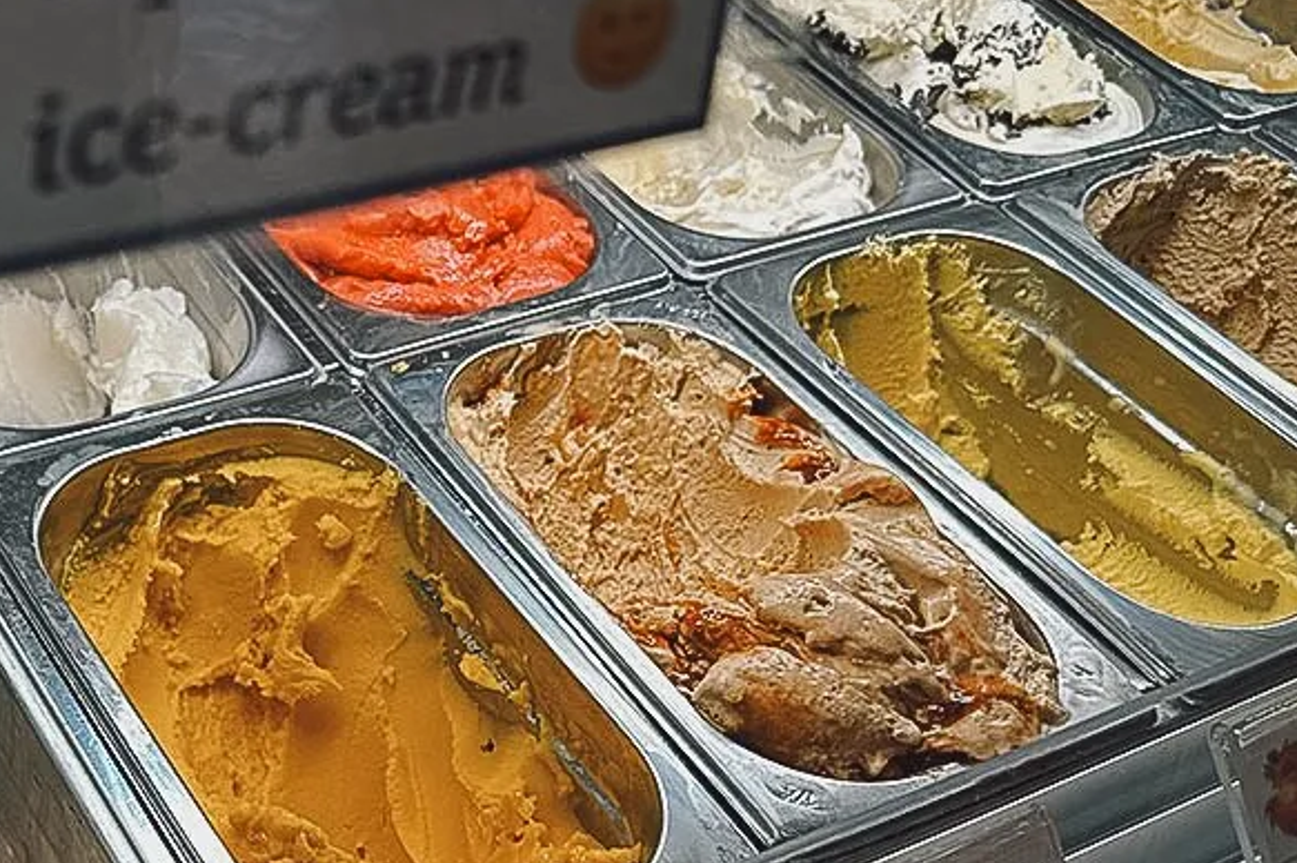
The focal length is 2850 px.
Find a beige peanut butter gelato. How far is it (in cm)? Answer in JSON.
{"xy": [753, 552], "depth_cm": 104.9}
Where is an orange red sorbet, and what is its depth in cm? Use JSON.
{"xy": [443, 245], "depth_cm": 112.8}
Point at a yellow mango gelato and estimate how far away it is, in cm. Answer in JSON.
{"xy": [334, 706], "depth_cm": 102.1}
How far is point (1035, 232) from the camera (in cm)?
119.3
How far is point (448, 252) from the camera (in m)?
1.127
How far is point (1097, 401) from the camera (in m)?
1.193
